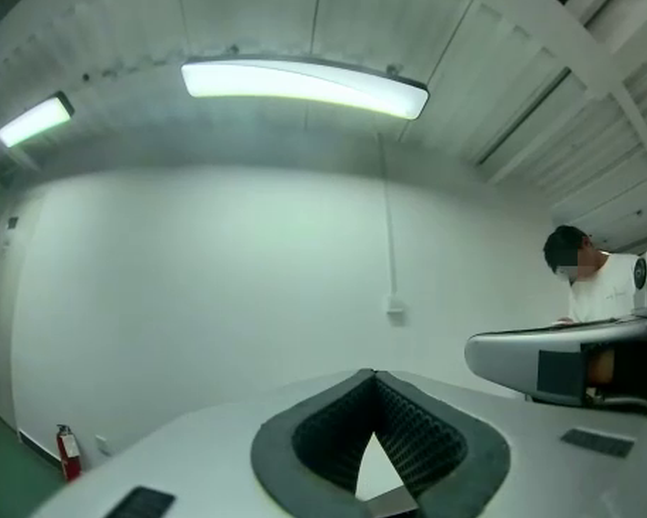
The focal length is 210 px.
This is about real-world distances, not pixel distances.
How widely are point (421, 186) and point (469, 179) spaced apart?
0.550m

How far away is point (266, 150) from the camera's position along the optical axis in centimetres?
137.5

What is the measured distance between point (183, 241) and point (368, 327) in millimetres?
1104

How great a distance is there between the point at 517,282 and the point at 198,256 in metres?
2.139

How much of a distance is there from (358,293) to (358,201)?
57.6 centimetres

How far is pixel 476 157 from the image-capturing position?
1482 mm

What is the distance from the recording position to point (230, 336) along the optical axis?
99.1 centimetres

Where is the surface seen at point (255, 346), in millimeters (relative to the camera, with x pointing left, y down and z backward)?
(334, 409, -985)

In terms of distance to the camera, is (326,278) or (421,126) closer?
(326,278)

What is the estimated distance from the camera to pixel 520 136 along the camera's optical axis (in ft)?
3.444

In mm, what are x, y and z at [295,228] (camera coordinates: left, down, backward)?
(159, -169, -1201)

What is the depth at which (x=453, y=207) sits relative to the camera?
135.6cm

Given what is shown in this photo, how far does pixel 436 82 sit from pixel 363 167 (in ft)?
2.433

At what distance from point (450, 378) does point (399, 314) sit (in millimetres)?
495

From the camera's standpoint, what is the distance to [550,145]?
1077 mm

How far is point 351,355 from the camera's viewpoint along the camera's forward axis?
99.6cm

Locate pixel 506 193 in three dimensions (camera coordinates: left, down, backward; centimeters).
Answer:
(-166.8, -65.0, -149.4)

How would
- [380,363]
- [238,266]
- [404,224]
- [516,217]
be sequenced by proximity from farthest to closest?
1. [516,217]
2. [404,224]
3. [238,266]
4. [380,363]

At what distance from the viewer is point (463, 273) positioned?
1.189 m

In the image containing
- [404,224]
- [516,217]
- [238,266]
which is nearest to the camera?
[238,266]

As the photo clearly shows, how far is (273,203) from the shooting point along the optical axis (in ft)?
4.080

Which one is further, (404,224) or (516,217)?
(516,217)
